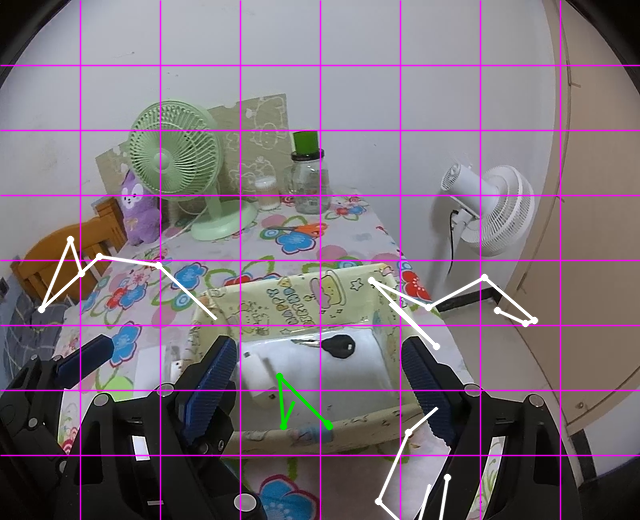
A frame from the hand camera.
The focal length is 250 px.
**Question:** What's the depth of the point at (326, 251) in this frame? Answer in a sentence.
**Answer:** Its depth is about 438 mm.

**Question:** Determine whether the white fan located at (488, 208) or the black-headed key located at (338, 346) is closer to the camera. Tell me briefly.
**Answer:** Going with the black-headed key.

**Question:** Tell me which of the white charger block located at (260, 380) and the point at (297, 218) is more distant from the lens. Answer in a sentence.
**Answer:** The point at (297, 218), it's more distant.

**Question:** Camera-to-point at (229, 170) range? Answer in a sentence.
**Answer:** Its depth is about 590 mm.

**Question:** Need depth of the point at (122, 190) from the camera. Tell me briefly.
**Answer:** Roughly 492 mm from the viewpoint.

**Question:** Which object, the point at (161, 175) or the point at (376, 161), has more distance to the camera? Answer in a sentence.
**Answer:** The point at (376, 161) is further away.

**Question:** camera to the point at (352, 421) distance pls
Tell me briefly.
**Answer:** Close to 134 mm.

